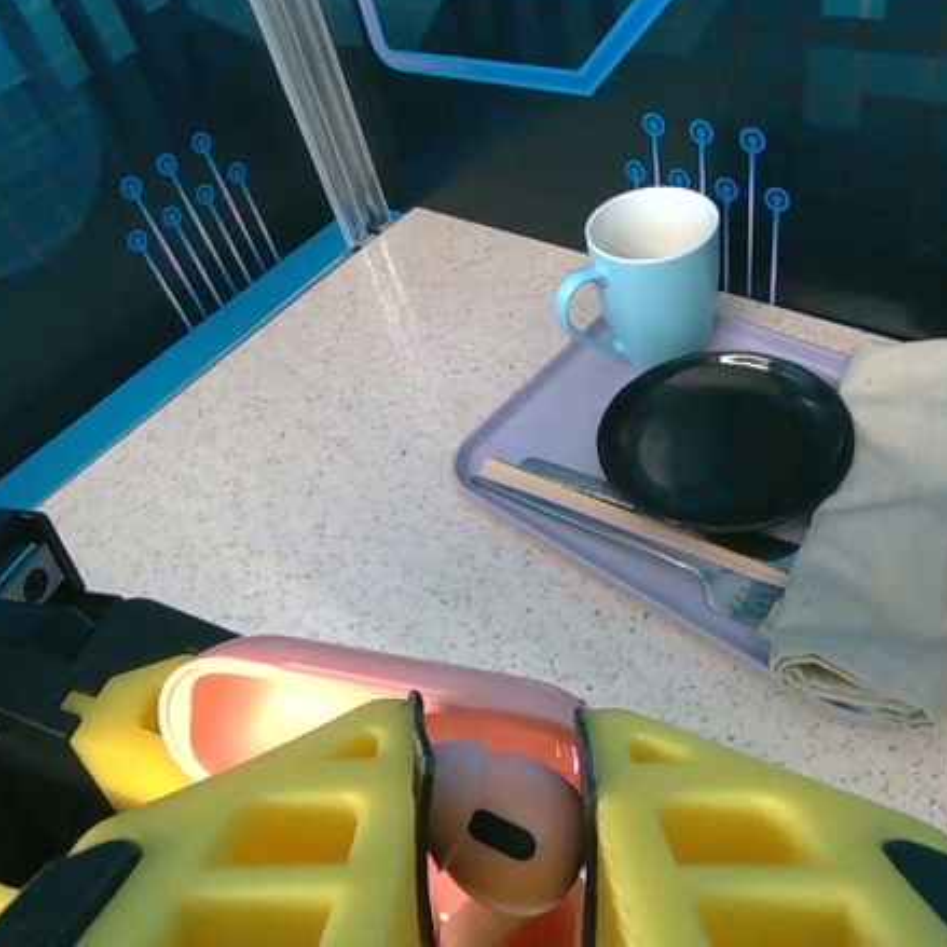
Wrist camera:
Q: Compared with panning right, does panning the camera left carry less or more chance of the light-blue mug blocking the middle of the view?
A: less
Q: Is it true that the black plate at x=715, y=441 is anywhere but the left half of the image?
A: yes
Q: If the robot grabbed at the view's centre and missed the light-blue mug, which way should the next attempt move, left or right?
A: right
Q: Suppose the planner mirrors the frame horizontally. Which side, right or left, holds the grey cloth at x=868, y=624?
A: left
